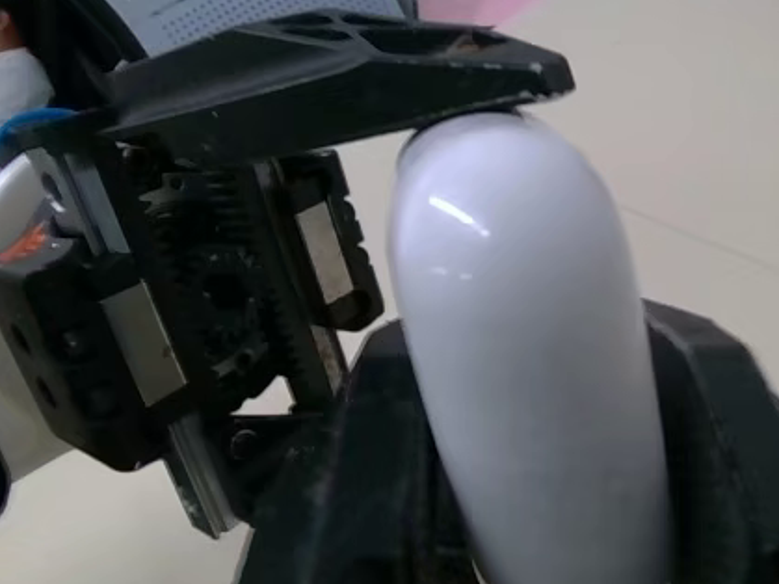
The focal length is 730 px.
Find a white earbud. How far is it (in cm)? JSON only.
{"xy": [512, 270], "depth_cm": 6.0}
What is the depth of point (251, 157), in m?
0.10
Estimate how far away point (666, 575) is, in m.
0.07
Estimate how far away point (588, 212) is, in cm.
6.4
